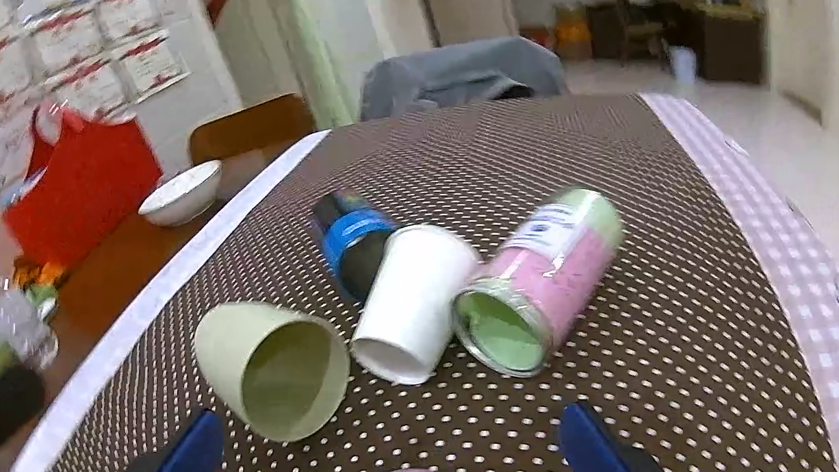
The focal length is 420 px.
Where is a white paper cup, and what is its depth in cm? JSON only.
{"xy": [406, 327], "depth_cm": 24.7}
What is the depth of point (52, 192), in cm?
67.4
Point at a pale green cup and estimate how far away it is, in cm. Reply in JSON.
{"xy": [276, 364], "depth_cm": 27.6}
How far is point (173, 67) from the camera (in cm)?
120.8
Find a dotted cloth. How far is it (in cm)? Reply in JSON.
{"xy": [683, 349], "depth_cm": 22.3}
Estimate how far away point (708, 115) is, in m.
2.093
